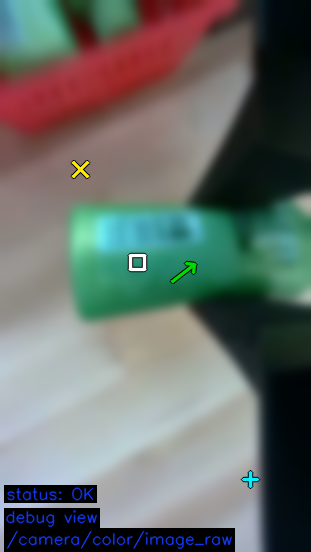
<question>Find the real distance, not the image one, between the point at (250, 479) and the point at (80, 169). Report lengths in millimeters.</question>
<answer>221 millimetres</answer>
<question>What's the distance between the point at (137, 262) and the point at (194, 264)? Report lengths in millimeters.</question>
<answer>17 millimetres</answer>
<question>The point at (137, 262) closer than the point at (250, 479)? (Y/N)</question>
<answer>Y</answer>
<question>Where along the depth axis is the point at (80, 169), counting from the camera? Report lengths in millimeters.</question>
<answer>155 millimetres</answer>
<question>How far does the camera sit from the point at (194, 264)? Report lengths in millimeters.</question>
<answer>83 millimetres</answer>
